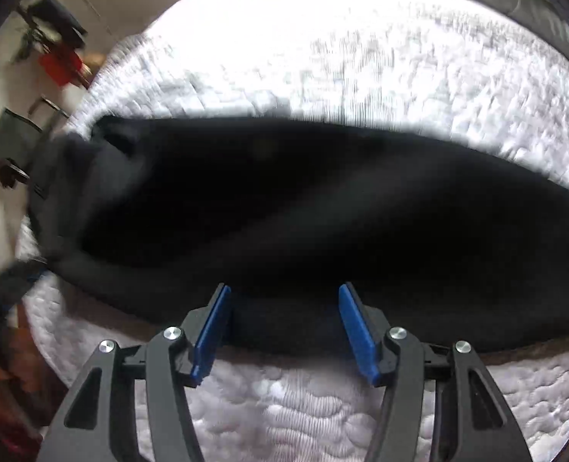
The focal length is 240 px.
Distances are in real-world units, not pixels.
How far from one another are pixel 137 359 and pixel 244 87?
9.81 inches

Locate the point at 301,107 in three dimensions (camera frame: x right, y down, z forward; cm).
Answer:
(1.4, -10.7, 18.3)

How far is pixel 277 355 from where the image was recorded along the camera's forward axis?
0.429ft

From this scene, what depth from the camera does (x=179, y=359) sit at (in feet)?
0.219

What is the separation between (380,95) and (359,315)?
7.09 inches

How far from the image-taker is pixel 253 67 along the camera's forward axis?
8.83 inches

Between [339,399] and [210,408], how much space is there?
89mm

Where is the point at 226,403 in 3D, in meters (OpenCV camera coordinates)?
(-0.039, 0.117, 0.124)

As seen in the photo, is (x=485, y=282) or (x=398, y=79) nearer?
(x=485, y=282)

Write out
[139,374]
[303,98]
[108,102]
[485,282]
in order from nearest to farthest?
1. [139,374]
2. [485,282]
3. [303,98]
4. [108,102]

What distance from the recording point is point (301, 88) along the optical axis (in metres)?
0.192

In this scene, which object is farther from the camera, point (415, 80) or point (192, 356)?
point (415, 80)

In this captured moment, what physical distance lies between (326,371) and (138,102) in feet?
1.316

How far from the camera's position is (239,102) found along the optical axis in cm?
20.6

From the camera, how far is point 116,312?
0.162 metres

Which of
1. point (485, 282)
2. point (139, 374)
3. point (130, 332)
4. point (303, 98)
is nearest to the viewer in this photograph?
point (139, 374)

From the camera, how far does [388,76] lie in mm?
173

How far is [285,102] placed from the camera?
7.50 inches

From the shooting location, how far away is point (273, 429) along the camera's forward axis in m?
0.112

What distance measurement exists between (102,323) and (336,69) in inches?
13.36

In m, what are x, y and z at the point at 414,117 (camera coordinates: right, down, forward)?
(0.106, -0.093, 0.154)

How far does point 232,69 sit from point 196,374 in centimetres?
30.0

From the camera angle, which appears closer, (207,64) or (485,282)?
(485,282)
